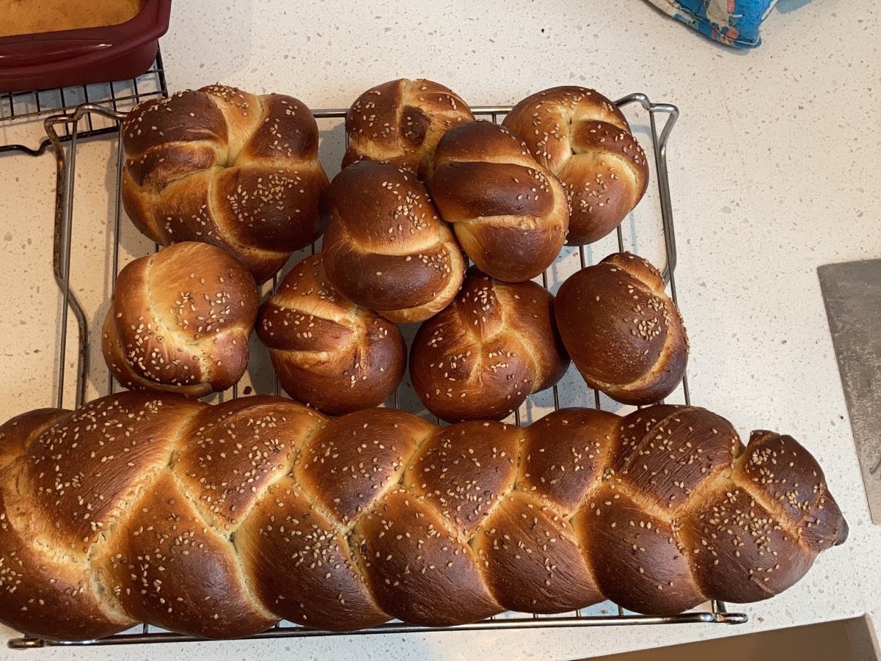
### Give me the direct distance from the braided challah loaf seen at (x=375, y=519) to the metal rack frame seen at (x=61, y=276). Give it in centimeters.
About 23.6 centimeters.

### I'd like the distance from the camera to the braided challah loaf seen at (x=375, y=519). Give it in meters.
Around 0.394 meters.

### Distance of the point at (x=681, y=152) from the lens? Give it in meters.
Looks like 0.549 meters.

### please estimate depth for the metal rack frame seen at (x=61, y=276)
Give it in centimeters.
About 48.5 centimeters.

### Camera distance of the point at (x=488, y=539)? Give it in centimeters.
Estimated at 39.8 centimeters.

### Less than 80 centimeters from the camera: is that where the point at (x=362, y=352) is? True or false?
true

